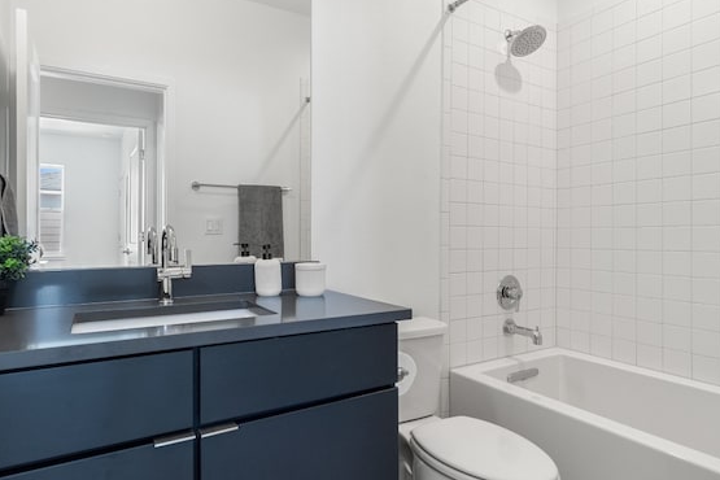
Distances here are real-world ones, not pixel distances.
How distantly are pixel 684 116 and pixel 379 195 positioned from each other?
1.35 metres

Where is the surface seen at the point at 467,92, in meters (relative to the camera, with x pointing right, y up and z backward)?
(0.51, 0.70, -2.10)

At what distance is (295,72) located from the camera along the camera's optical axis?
1.67 meters

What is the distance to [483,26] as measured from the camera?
2162 millimetres

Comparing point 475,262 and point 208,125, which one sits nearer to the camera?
point 208,125

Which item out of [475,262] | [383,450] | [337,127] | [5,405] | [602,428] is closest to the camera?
[5,405]

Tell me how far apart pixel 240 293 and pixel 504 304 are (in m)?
1.33

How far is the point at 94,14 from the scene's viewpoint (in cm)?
131

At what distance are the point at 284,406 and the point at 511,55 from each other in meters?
2.00

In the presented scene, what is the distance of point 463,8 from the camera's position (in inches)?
82.3

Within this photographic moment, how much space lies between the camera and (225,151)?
1.55m

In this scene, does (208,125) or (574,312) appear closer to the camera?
(208,125)

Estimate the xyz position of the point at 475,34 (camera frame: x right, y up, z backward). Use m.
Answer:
(0.55, 0.99, -2.13)

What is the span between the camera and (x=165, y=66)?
143 centimetres

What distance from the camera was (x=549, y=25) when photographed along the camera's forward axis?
2465mm

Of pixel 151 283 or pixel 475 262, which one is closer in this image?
pixel 151 283

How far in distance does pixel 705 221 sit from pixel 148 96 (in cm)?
220

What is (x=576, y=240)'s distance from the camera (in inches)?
93.3

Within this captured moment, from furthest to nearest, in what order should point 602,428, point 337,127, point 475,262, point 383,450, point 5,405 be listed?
point 475,262, point 337,127, point 602,428, point 383,450, point 5,405

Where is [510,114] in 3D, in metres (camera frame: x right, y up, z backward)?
(0.76, 0.64, -2.26)

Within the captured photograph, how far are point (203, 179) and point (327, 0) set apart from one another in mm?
875

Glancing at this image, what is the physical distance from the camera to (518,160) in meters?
2.29

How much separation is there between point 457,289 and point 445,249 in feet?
0.66
